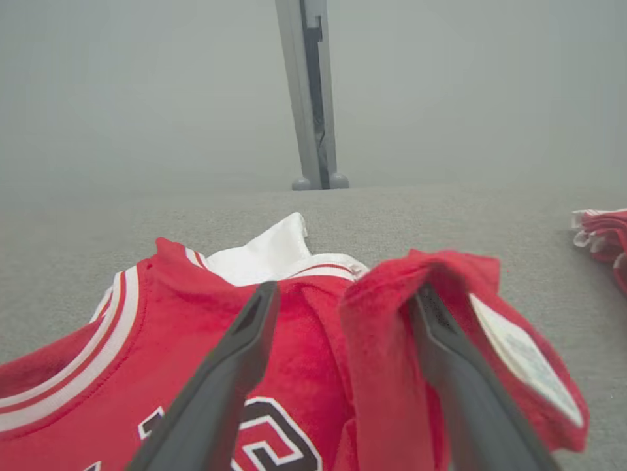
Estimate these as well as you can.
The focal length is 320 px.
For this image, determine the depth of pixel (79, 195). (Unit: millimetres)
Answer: Roughly 728 millimetres.
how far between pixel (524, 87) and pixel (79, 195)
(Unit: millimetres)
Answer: Roughly 908 millimetres.
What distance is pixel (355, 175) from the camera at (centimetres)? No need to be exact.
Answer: Roughly 68 centimetres.
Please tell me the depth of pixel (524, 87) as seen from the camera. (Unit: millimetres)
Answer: Roughly 559 millimetres.
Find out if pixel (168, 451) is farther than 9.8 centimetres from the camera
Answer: No.
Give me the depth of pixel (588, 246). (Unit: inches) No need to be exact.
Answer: Roughly 10 inches.
